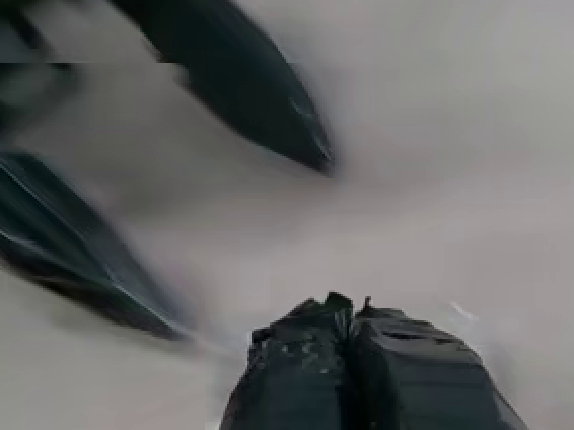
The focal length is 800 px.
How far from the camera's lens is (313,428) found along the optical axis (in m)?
0.065

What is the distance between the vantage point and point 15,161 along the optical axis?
177 millimetres

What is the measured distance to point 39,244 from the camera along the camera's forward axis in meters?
0.168

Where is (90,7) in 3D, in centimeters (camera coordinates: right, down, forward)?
(-6.1, -6.5, 25.3)

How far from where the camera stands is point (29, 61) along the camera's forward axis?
201 millimetres

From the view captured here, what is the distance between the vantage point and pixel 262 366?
0.257ft

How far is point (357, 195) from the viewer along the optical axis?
199 millimetres

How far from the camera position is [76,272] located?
0.556 feet

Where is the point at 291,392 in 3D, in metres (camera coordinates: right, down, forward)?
(0.000, 0.016, 0.070)

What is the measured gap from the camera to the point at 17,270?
17.3 cm

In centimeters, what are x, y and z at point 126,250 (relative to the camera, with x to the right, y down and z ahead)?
(-3.6, 0.8, 17.9)

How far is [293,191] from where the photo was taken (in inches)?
7.97
